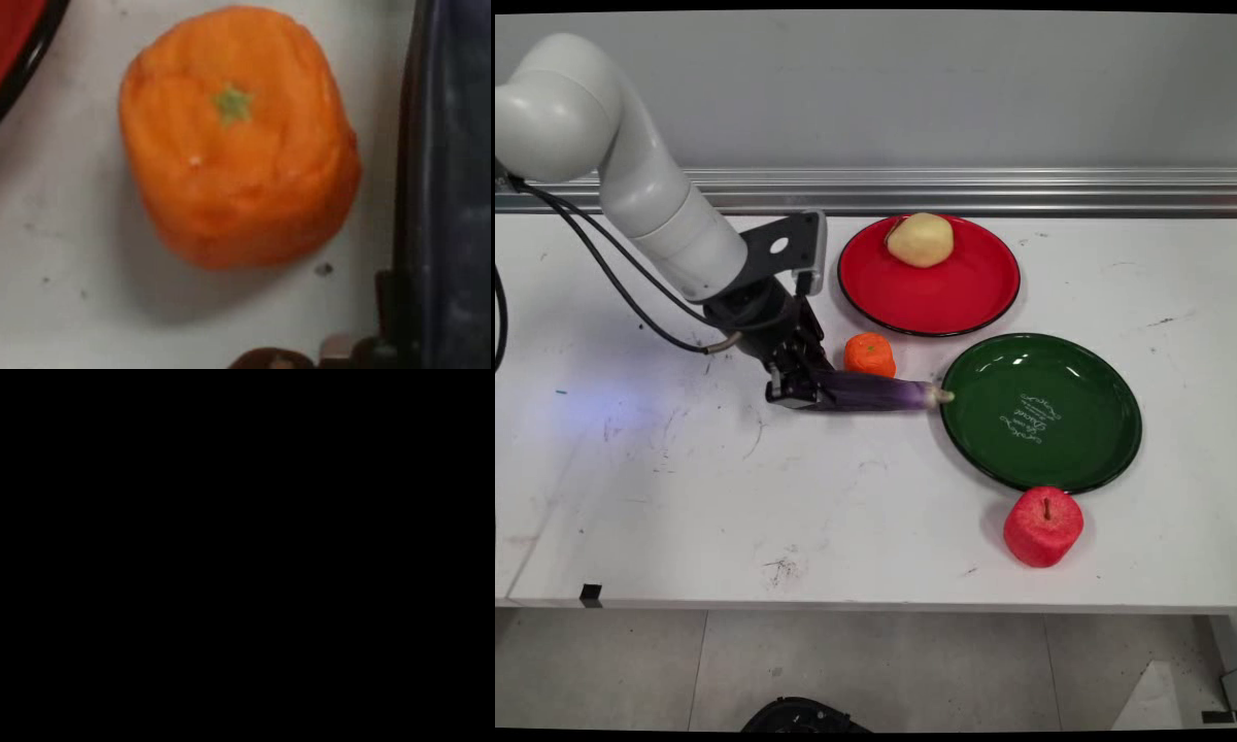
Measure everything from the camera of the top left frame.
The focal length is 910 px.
Would the orange at [239, 157] make it through a 10 cm-wide passage? Answer: Yes.
How far away from the viewer does the eggplant at [488, 142] sit? Answer: Approximately 17.7 cm.
What's the length of the vector from the eggplant at [488, 142] to the orange at [239, 157]? Answer: Approximately 5.4 cm.
